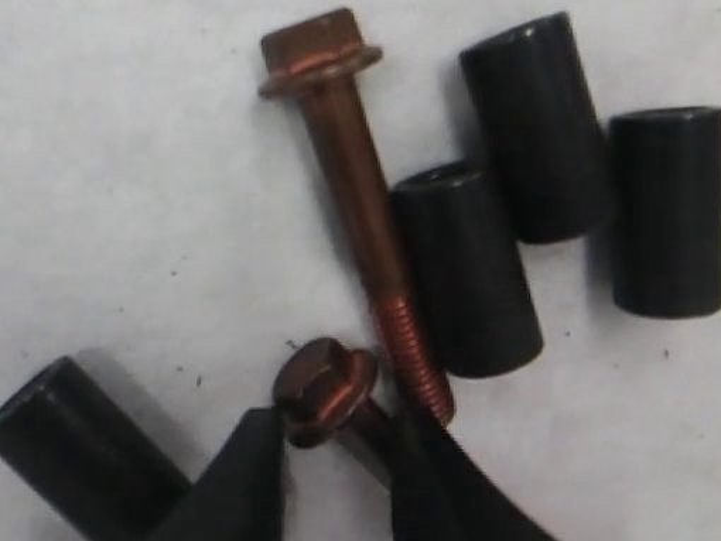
| Distance (the bolt at (325, 387), the surface at (679, 476)) (cm) | 7.4 |
| the surface at (369, 375) z distance from camera (cm) | 11.5 |
| depth margin the surface at (679, 476) over the surface at (51, 37) (cm) | 3.5 |
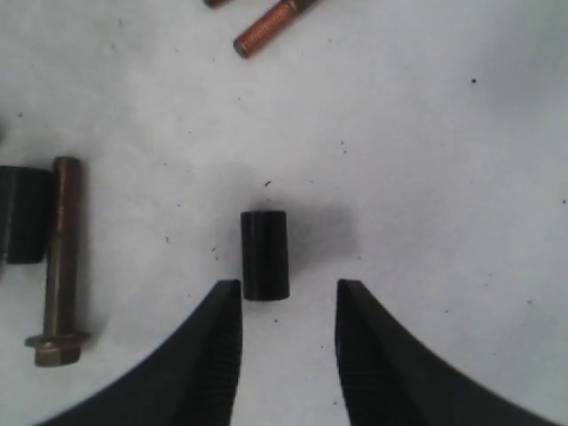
| Distance (the white cloth at (426, 160), the smooth black cylindrical sleeve at (264, 254)) (cm) | 8.5 |
| the surface at (130, 216) z distance from camera (cm) | 16.9 |
| depth margin the surface at (549, 311) over the smooth black cylindrical sleeve at (264, 254) (cm) | 3.4 |
